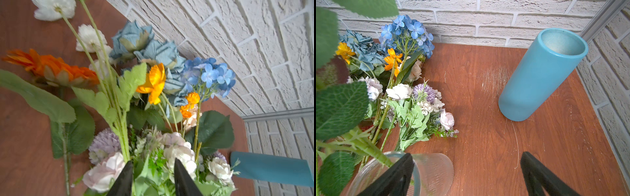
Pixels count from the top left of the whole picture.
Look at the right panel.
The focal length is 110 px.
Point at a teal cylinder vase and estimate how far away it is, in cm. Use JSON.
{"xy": [541, 74], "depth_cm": 18.2}
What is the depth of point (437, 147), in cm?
30.1
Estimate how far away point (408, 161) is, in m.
0.083
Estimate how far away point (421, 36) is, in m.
0.373
